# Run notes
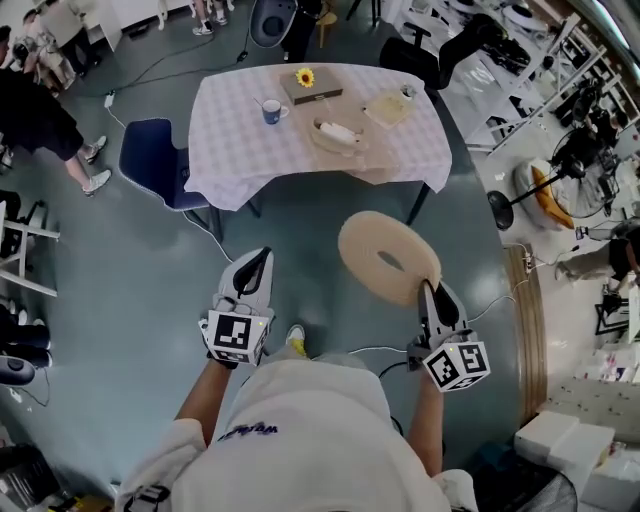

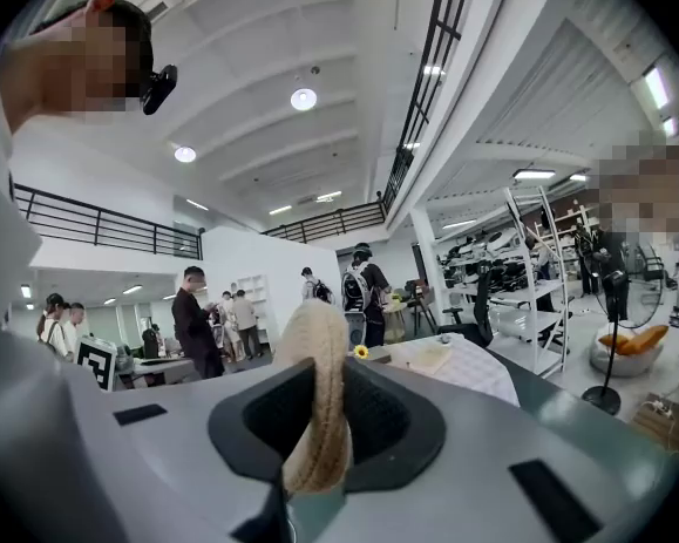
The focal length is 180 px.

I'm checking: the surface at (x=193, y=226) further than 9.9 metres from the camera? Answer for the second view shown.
No
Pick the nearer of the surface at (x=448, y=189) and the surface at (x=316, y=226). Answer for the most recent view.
surface at (x=448, y=189)
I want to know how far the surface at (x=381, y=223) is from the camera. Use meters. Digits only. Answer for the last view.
5.68
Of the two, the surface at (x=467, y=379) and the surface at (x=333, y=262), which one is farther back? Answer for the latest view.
surface at (x=333, y=262)
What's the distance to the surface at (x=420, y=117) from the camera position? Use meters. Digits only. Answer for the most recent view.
2.25
